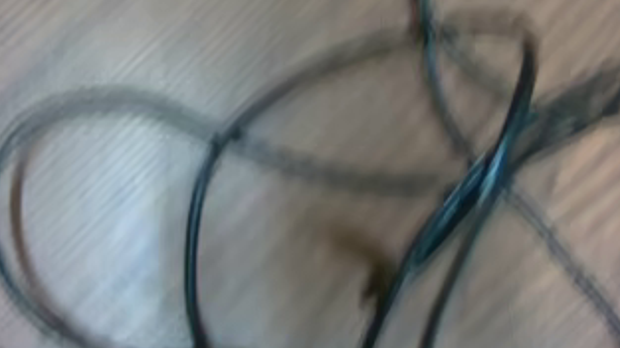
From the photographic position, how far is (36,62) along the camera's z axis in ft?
0.925

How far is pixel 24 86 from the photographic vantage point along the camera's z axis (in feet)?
0.924

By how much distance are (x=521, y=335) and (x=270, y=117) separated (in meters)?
0.153

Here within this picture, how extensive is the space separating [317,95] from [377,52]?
3.4cm

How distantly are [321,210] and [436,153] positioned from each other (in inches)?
2.34

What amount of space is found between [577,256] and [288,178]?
0.459 ft

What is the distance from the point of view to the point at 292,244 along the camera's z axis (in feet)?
0.959

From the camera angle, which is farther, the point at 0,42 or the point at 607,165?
the point at 607,165

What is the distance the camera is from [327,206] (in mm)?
294

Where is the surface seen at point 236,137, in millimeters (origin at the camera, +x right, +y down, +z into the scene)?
(-33, -17, 290)

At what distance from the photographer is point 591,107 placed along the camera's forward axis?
30.3 centimetres

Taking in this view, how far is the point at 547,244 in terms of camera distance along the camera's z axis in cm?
30.2

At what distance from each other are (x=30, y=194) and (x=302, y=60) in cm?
13.4

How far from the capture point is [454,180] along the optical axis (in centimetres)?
29.8

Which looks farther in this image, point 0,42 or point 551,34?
point 551,34

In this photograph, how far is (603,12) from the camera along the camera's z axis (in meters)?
0.303

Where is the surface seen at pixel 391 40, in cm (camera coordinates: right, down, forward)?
(3.8, -6.2, 29.5)

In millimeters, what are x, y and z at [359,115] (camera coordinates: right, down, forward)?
(23, -27, 294)

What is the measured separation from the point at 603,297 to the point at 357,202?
0.124 m

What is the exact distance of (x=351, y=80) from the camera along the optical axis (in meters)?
0.294
